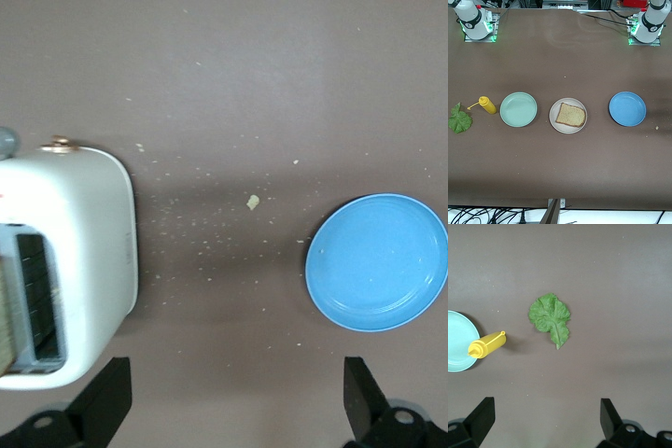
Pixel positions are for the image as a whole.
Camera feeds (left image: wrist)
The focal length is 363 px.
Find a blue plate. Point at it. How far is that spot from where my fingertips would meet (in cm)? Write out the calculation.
Where the fingertips would meet: pixel (238, 364), depth ≈ 16.4 cm
Blue plate: pixel (379, 262), depth ≈ 50.3 cm
Ahead = object depth - fingertip depth = 50.3 - 16.4 = 33.9 cm
Right of the fingertips ≈ 17.4 cm
Down from the fingertips ≈ -1.4 cm
Straight-line distance = √(ahead² + right² + down²) = √(33.9² + 17.4² + (-1.4)²) = 38.1 cm
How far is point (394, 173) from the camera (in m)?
0.474
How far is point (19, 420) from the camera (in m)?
0.552
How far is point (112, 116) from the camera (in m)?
0.436
